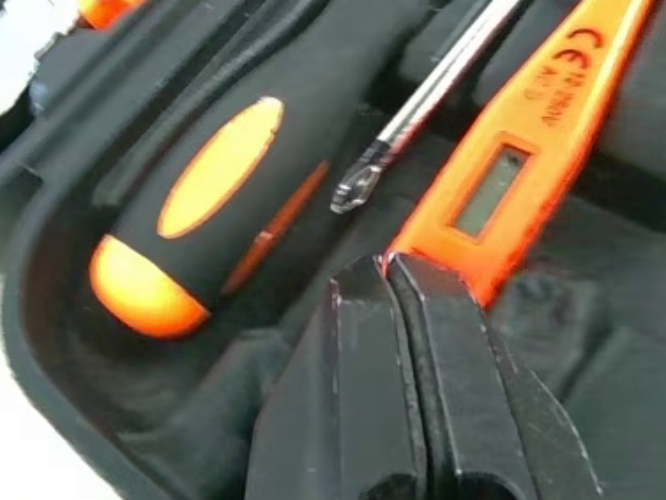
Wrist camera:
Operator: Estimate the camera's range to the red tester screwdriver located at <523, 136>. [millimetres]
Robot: 110mm
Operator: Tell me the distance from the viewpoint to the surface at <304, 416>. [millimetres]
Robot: 66mm
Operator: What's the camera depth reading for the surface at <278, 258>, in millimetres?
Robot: 124mm
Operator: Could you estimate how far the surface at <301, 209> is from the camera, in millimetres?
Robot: 126mm
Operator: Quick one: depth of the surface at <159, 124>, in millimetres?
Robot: 126mm
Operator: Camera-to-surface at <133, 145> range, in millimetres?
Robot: 125mm
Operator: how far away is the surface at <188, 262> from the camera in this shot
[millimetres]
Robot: 114mm
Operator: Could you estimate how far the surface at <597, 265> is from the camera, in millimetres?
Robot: 116mm
